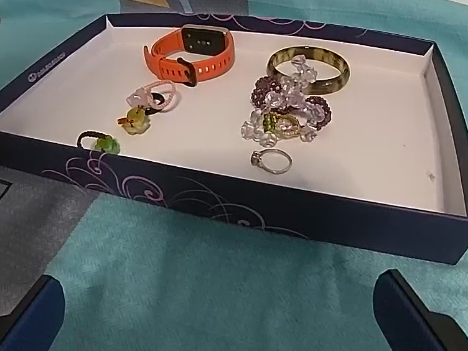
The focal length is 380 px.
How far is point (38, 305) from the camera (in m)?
0.090
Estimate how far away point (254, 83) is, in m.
0.251
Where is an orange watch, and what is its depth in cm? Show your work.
Pixel: (202, 40)
Opposite edges: (150, 70), (232, 38)
Size in pixels = sqrt((232 - 150)**2 + (70 - 38)**2) = 88 px
Real size ~ 6.9 cm
Depth = focal length * real size / size in pixels = 380 * 6.9 / 88 = 29.8 cm
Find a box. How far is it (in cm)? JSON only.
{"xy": [389, 177], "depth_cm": 19.4}
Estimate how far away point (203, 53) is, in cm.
31.1
